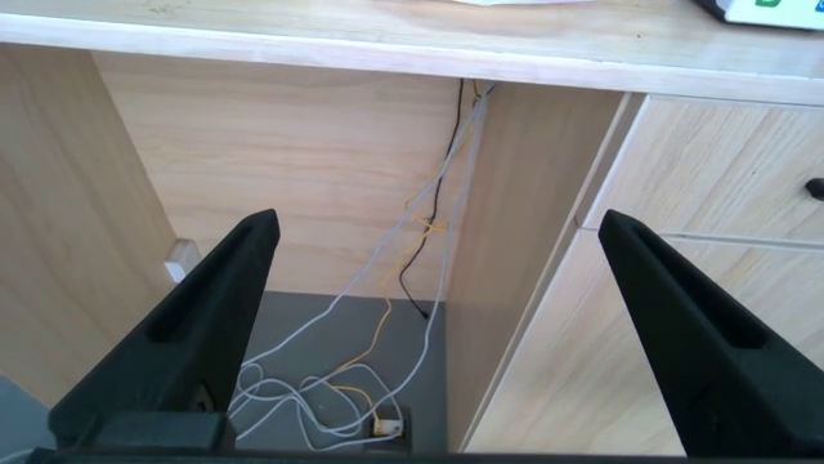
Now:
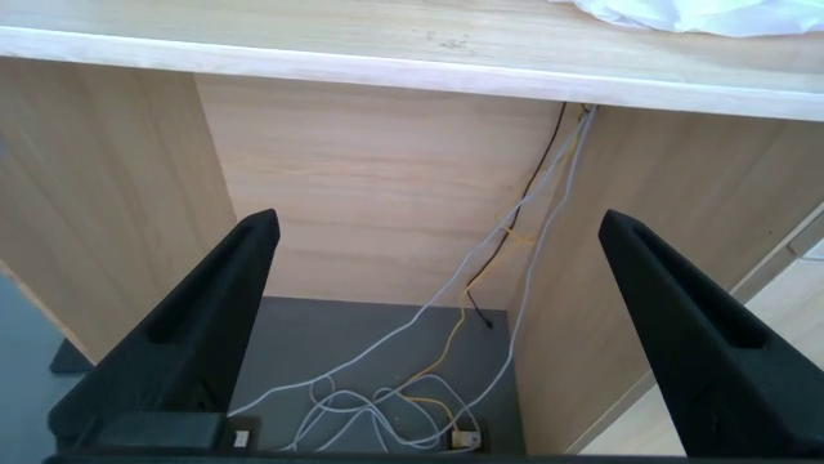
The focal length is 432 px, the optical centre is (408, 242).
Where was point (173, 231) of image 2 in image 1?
[69, 215]
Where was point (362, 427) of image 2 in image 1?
[285, 415]
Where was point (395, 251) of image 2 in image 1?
[324, 241]
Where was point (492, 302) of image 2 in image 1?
[422, 293]
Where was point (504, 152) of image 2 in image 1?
[411, 140]
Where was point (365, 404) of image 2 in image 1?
[289, 392]
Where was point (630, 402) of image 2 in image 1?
[497, 385]
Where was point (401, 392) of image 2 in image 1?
[328, 381]
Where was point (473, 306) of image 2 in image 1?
[406, 297]
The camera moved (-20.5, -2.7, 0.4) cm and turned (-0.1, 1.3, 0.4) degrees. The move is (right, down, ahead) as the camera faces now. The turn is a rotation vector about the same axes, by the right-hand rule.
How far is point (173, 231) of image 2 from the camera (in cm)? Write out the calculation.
In image 1: (69, 215)
Lens distortion: small
Corrected for the turn = (69, 215) rotated by (0.1, -1.3, -0.4) degrees = (53, 216)
Disparity in x = 53 - 173 = -120 px
Pixels from centre = 53 - 408 = -355 px
Depth = (focal length · move right - pixels from centre · move ahead) / disparity = (432 · (-20.5) - (-355) · 0.4) / (-120) = (-8856 - (-142)) / (-120) = -8714 / (-120) = 72.6 cm
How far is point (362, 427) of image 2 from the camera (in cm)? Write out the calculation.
In image 1: (285, 415)
Lens distortion: small
Corrected for the turn = (285, 415) rotated by (0.1, -1.3, -0.4) degrees = (276, 416)
Disparity in x = 276 - 362 = -86 px
Pixels from centre = 276 - 408 = -132 px
Depth = (focal length · move right - pixels from centre · move ahead) / disparity = (432 · (-20.5) - (-132) · 0.4) / (-86) = (-8856 - (-52.8)) / (-86) = -8803.2 / (-86) = 102.4 cm
